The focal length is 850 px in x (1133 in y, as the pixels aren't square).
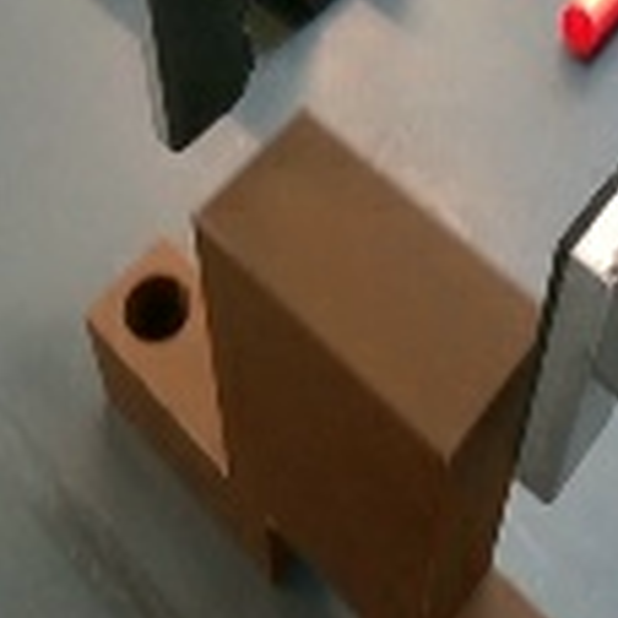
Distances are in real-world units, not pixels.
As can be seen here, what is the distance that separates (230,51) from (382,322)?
0.051 m

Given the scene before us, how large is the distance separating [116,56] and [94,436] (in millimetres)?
133

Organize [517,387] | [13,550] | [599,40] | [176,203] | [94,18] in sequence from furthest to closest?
1. [94,18]
2. [599,40]
3. [176,203]
4. [13,550]
5. [517,387]

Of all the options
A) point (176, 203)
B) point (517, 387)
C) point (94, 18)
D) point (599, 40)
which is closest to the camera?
point (517, 387)

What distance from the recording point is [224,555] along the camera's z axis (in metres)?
0.236

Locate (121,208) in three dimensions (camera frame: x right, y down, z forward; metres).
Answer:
(-0.065, -0.026, 0.301)

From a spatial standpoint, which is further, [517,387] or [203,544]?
[203,544]

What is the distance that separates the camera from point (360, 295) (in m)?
0.148

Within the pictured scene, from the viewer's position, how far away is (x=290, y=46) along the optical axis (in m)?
0.340

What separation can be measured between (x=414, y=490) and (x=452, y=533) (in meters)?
0.015

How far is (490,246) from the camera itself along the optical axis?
28.8cm

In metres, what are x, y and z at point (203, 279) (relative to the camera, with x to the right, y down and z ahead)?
(-0.021, -0.004, 0.167)

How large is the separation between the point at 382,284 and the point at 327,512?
0.148 ft

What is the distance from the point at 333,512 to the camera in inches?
6.86

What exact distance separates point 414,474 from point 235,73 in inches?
2.69

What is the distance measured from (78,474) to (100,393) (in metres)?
0.022

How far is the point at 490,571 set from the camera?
7.77 inches

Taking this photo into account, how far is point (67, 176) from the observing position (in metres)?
0.310

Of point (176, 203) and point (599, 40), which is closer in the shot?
point (176, 203)

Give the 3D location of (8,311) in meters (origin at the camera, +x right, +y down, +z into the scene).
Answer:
(-0.099, 0.001, 0.281)

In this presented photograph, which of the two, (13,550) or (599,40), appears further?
(599,40)

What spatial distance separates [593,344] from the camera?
118mm

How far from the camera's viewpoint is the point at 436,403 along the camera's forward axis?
5.39 inches
